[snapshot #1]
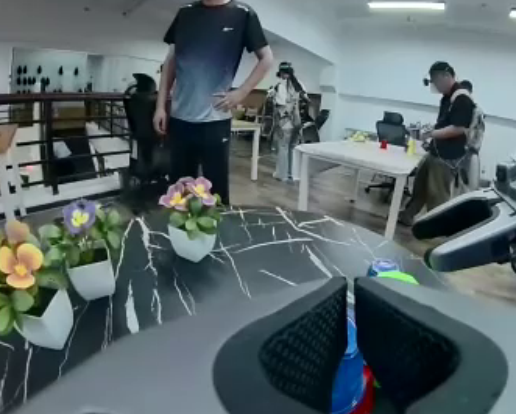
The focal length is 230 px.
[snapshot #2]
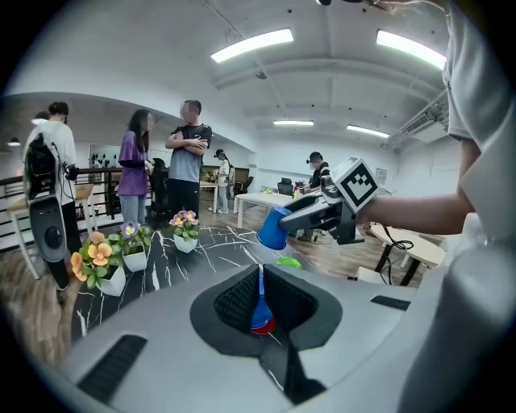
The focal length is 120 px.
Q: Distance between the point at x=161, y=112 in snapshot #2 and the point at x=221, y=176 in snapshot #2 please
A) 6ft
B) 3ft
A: A
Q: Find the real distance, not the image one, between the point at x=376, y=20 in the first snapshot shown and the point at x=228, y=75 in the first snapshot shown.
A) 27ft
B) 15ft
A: B
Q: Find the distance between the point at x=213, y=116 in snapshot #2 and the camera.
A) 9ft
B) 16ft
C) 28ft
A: A
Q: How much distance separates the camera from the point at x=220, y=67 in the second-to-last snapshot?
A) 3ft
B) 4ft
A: B
